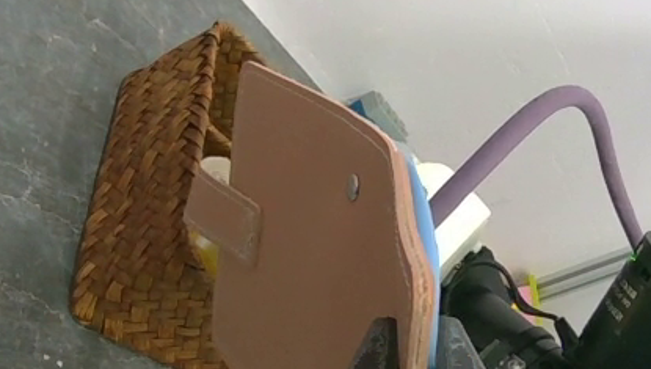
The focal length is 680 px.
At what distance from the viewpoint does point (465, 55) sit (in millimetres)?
738

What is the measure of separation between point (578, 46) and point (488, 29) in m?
0.104

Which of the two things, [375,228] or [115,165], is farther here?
[115,165]

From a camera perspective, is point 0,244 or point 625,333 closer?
point 625,333

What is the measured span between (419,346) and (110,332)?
0.275m

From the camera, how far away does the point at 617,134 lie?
2.662 ft

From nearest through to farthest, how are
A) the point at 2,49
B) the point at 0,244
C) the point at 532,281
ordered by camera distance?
the point at 0,244
the point at 2,49
the point at 532,281

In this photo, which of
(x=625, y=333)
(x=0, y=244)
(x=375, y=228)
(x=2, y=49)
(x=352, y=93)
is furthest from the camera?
(x=352, y=93)

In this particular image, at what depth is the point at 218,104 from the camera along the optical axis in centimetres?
49.5

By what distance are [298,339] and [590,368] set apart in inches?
4.48

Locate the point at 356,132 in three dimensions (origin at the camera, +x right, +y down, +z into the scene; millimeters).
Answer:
(8, -13, 174)

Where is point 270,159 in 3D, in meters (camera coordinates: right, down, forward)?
(-0.016, -0.007, 0.213)

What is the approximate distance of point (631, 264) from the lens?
232 mm

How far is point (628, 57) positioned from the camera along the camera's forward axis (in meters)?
0.727

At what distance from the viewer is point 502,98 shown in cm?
77.7

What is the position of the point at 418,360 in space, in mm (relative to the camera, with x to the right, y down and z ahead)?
(16, 30, 113)

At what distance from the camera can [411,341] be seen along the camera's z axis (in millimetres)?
117

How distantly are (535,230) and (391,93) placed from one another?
32.9 cm

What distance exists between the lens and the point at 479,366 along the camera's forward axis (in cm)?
11.0

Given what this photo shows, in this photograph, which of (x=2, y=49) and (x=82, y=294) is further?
(x=2, y=49)

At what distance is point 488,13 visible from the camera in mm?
697

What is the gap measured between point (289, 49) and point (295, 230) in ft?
1.830

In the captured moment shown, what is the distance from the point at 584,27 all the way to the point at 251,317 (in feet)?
1.986
